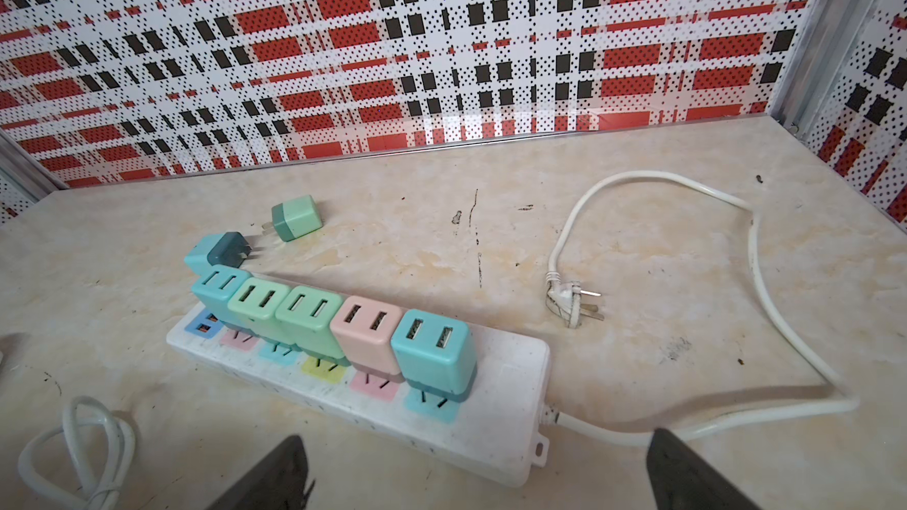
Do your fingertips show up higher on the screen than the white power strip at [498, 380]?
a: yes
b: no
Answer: b
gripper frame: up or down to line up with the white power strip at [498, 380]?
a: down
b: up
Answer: a
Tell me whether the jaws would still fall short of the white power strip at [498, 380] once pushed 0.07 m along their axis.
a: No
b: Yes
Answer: b
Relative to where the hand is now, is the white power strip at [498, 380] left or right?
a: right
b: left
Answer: a
